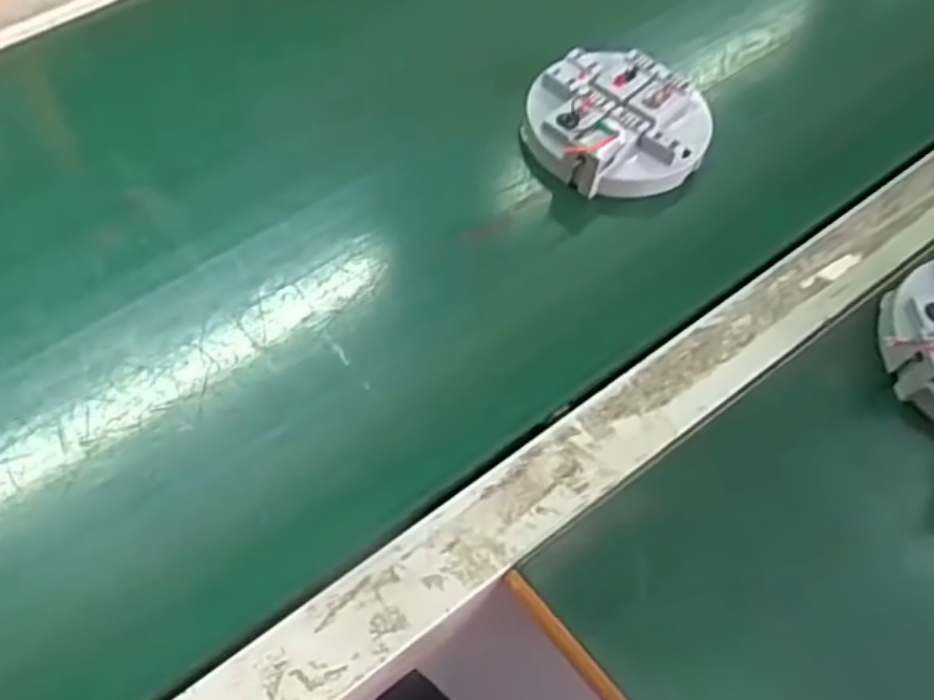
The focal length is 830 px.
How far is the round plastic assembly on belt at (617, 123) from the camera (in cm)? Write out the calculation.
Endpoints: (521, 123), (713, 123)
Real size ≈ 11.1 cm
Apparent size = 713 − 521 = 192 px
Distance from the camera = focal length × real size ÷ apparent size = 830 × 11.1 ÷ 192 = 48.0 cm
